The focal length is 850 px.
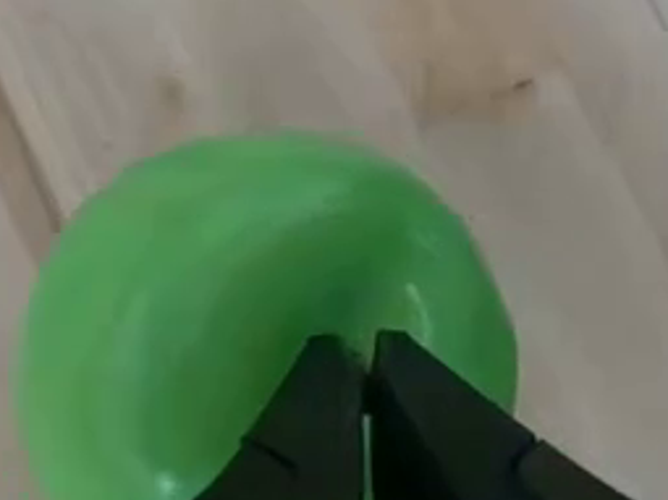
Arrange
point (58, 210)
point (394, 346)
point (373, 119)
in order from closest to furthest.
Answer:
point (394, 346), point (58, 210), point (373, 119)

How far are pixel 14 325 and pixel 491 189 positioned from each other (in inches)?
4.65

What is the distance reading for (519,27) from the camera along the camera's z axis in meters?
0.223

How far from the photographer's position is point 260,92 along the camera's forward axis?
8.05 inches

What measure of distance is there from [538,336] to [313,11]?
3.85 inches

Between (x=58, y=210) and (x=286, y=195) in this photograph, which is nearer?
(x=286, y=195)

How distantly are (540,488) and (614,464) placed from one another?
0.156 metres

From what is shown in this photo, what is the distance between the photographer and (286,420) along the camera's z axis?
0.080m

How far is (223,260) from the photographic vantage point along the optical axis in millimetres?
115

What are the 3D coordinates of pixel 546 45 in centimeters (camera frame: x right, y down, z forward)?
(5.5, -5.4, 22.4)

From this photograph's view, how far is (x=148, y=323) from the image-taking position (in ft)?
0.391

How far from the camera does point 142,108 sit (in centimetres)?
19.7

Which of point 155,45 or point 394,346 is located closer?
point 394,346

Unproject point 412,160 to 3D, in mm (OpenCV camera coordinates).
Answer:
(19, -22, 211)

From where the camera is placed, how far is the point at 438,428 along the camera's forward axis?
0.259 ft

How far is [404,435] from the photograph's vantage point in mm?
82

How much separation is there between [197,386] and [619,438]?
0.134 meters

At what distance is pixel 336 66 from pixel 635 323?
0.099 m

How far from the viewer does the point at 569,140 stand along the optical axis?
8.72 inches

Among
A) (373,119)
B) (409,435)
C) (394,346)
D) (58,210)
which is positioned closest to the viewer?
(409,435)

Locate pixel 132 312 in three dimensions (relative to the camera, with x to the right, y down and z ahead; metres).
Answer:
(-0.030, 0.009, 0.123)

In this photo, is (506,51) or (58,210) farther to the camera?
(506,51)
